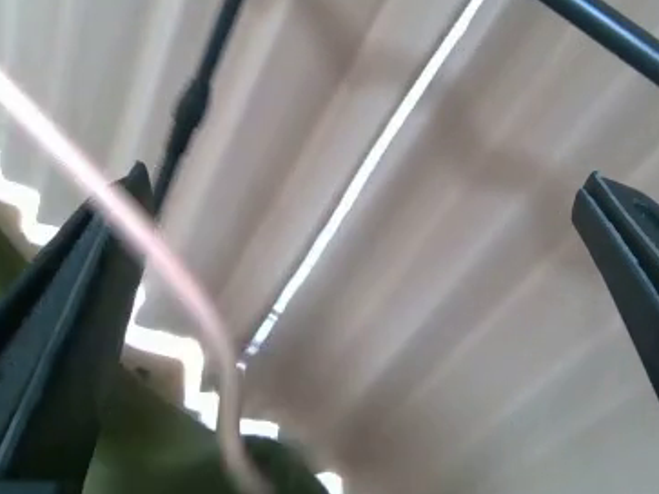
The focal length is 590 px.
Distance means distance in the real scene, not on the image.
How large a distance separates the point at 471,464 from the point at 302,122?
0.579m

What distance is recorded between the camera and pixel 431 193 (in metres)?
0.716

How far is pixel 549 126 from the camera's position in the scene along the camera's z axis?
2.024 ft

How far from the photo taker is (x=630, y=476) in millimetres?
789

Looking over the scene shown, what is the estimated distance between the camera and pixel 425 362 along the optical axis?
86.0cm

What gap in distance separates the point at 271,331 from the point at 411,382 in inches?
9.72

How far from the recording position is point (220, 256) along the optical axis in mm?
924

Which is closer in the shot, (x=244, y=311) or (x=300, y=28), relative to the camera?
(x=300, y=28)

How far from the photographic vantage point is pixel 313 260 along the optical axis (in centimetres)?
85.9

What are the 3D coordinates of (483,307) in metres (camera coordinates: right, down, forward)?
(0.201, 0.078, 0.767)

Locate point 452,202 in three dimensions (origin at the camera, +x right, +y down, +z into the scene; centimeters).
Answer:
(15.0, -5.5, 70.9)

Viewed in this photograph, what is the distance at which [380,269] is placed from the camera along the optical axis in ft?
2.666

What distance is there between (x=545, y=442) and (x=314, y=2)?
65.7 centimetres

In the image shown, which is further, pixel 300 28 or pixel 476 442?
pixel 476 442

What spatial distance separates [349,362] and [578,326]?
1.177 feet

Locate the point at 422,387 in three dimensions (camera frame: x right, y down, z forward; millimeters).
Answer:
(139, 209, 888)

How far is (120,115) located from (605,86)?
26.03 inches

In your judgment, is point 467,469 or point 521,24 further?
point 467,469

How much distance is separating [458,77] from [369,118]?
12.0cm

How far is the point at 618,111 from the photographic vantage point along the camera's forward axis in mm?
577

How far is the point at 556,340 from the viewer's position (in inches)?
29.20
